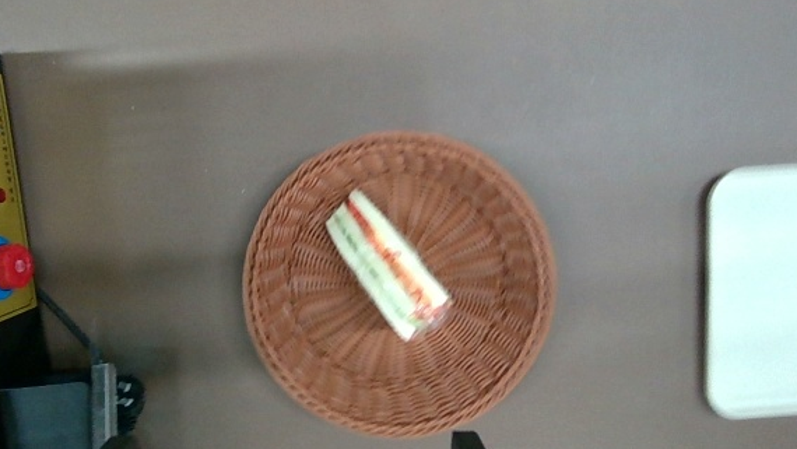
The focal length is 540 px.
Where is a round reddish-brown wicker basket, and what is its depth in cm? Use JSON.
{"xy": [274, 336], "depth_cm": 52.8}
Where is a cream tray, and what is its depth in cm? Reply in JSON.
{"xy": [764, 304], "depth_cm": 57.4}
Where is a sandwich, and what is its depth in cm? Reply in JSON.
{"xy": [389, 263], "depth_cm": 47.7}
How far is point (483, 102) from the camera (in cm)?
55.4
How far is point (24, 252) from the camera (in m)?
0.507
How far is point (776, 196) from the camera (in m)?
0.564
